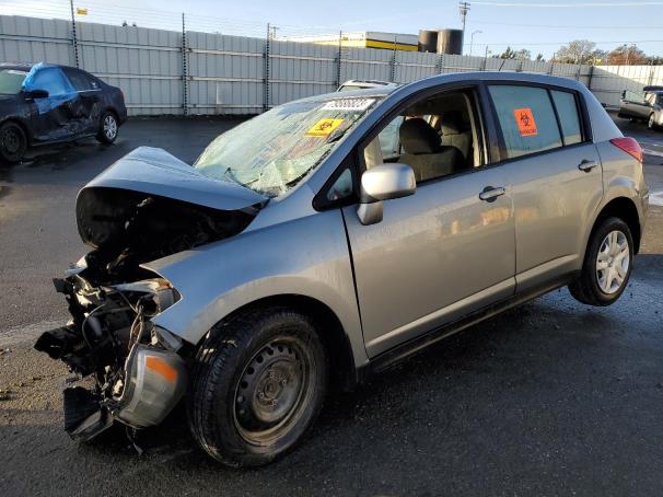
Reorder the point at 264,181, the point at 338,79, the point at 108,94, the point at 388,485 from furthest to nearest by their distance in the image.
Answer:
the point at 338,79 → the point at 108,94 → the point at 264,181 → the point at 388,485

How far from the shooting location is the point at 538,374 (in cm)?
363

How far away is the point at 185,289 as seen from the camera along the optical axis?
2434 mm

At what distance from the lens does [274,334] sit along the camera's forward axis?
2.61 m

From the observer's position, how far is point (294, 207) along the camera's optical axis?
2782 mm

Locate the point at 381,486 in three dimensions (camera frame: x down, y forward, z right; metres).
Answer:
(1.06, 2.60, 0.22)

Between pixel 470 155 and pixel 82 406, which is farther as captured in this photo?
pixel 470 155

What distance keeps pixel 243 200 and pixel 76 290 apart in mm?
1101

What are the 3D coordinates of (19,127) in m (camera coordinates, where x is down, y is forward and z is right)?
(-2.20, 10.66, -5.68)

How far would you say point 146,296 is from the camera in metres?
2.54

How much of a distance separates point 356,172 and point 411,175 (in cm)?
31

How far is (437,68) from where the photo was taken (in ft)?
92.4

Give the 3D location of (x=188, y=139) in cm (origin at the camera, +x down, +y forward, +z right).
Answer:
(-267, 1435, -350)

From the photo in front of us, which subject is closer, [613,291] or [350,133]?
[350,133]

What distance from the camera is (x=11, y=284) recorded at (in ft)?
16.5

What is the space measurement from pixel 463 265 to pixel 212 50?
62.3 feet

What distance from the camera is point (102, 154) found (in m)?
11.9

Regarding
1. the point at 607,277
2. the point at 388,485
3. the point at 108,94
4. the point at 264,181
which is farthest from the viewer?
the point at 108,94

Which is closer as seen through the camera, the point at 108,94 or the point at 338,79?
the point at 108,94

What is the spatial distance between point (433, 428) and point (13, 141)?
1022 centimetres

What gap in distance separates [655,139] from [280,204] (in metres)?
21.4

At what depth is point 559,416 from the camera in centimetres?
317

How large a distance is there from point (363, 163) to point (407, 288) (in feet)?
2.26
